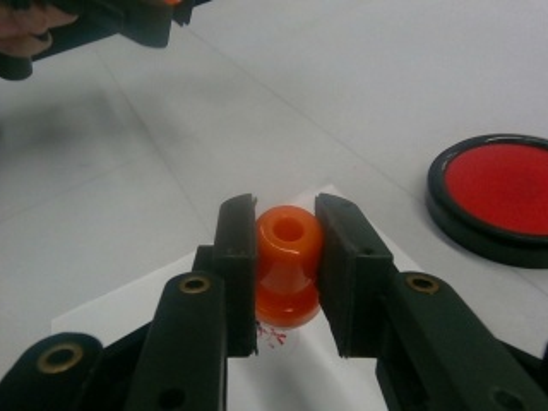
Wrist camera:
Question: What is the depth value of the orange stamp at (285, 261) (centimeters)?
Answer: 8.6cm

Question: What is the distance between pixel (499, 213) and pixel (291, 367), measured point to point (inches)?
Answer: 4.0in

